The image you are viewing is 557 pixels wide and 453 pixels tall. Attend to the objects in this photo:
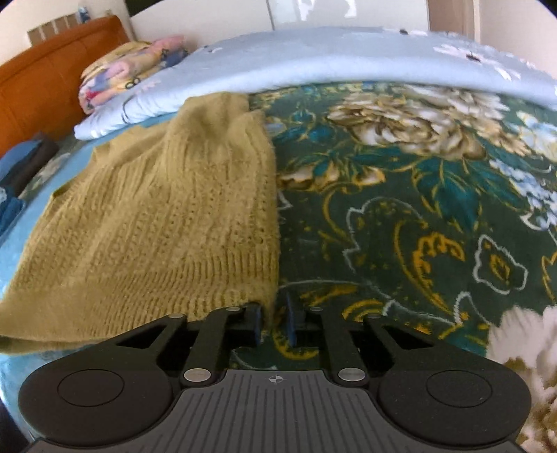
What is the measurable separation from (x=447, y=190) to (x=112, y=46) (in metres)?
1.92

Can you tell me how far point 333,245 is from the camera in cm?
18.2

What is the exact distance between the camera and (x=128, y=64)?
0.84 metres

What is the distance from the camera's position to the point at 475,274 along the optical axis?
5.49 inches

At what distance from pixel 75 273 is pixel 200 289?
136 millimetres

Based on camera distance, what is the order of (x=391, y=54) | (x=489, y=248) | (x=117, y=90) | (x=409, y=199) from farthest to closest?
1. (x=117, y=90)
2. (x=391, y=54)
3. (x=409, y=199)
4. (x=489, y=248)

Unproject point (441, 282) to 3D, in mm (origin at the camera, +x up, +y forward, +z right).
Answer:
(-28, 143, 108)

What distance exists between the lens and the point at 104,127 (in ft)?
1.94

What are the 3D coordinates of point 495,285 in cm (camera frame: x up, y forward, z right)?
(-3.2, 12.9, 15.1)

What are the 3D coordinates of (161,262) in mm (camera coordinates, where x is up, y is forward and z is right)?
(-17, 168, -79)

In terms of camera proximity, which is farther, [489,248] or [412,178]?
[412,178]

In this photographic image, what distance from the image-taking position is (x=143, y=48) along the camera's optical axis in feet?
3.35

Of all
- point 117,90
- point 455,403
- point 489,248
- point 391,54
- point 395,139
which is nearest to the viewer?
point 455,403

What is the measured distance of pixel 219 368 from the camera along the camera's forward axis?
0.207 ft

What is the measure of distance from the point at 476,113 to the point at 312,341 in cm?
43.2

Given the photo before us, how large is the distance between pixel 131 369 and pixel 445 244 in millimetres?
194

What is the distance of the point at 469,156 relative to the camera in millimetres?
219

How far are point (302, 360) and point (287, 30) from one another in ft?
4.66

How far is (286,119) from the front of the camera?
1.149 feet

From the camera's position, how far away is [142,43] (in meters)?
1.03

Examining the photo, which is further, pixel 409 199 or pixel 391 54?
pixel 391 54

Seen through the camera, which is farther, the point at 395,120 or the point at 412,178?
the point at 395,120

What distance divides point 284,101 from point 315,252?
1.092 ft
